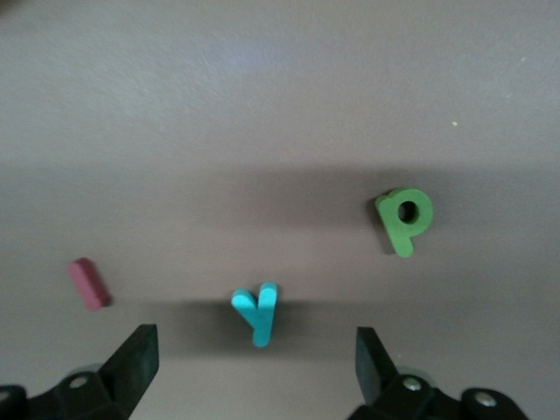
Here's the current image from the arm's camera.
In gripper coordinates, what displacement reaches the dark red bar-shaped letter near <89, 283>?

3.5 in left, 0.8 in up and 0.6 in forward

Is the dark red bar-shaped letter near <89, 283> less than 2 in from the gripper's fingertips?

no

